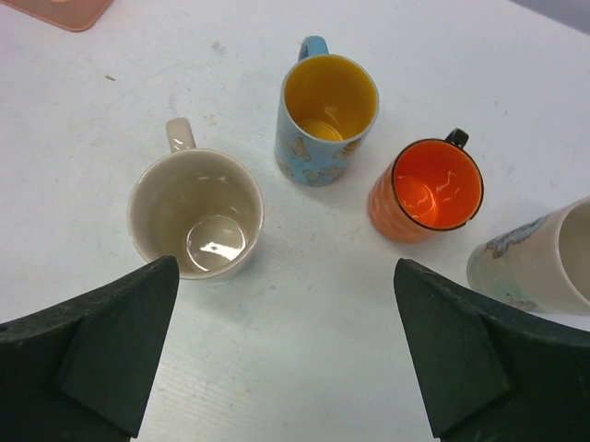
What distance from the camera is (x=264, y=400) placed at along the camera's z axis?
1.127 ft

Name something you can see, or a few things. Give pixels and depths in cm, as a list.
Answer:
- cream mug (197,214): 35.3 cm
- orange mug (426,189): 40.3 cm

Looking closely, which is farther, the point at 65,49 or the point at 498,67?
the point at 498,67

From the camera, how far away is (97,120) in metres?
0.397

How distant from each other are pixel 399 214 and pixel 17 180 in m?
0.385

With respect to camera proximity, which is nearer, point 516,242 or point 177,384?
point 516,242

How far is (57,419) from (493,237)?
43.3 cm

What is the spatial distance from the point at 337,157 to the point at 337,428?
0.837 ft

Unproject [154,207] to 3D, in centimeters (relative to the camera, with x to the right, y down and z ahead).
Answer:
(-10.4, -0.9, 27.1)

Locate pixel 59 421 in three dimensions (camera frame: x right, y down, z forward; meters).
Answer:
(-0.048, 0.041, 0.074)

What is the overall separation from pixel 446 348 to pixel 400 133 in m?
0.366

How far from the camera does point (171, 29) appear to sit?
1.428ft

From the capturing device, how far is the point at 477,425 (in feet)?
0.278

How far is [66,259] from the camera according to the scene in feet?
1.173

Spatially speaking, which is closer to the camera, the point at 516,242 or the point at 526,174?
the point at 516,242

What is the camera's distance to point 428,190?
403 mm

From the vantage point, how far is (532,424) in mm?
69

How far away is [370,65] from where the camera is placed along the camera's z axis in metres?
0.448
